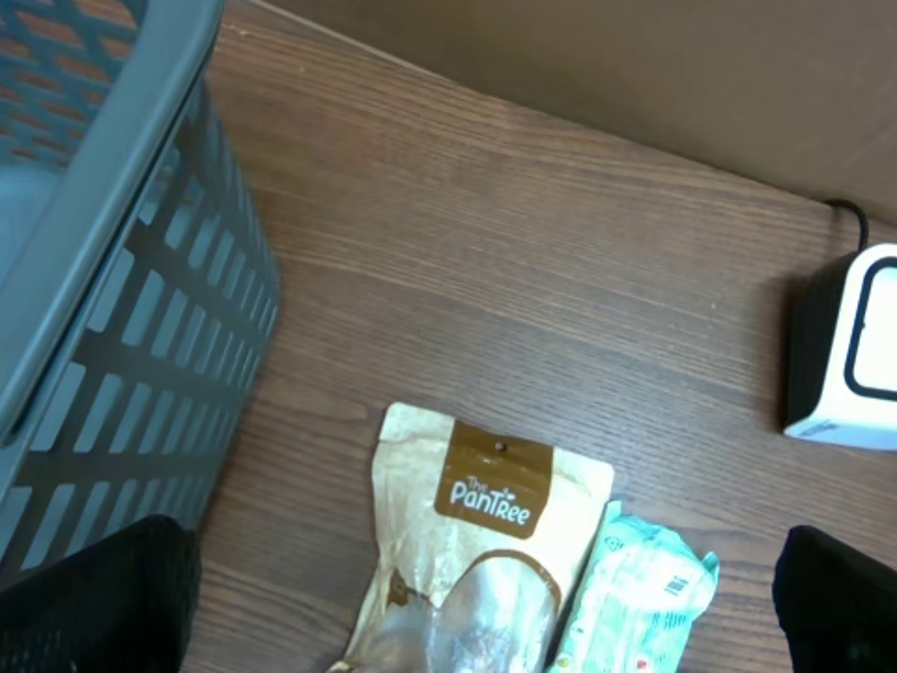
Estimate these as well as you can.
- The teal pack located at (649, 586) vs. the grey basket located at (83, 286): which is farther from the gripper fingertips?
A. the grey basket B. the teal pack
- B.
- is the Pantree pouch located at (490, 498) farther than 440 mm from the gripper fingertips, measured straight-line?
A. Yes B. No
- B.
